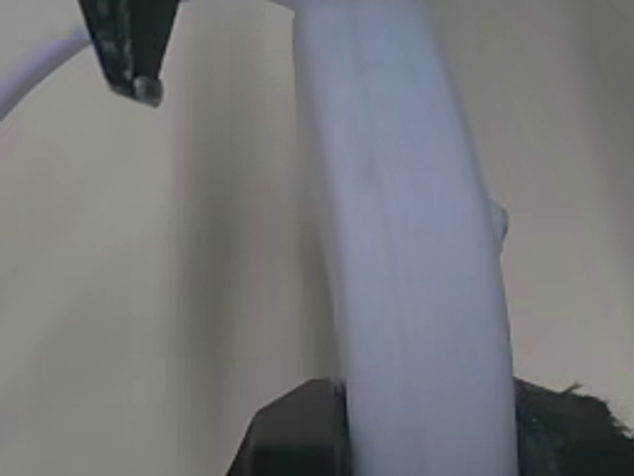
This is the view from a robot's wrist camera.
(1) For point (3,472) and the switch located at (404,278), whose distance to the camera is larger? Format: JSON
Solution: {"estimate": "point (3,472)"}
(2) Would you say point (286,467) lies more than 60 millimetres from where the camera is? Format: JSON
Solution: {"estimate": true}
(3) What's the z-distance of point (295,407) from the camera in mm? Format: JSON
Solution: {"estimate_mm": 80}
